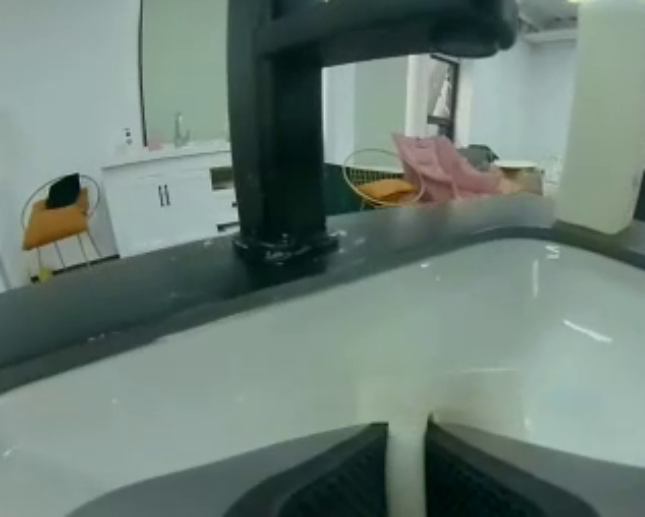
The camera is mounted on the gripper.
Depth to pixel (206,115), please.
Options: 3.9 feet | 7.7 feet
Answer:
7.7 feet
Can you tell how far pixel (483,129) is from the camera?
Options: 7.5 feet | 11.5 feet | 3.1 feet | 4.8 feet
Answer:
11.5 feet
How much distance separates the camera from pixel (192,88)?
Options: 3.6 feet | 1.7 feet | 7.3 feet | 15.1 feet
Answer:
7.3 feet
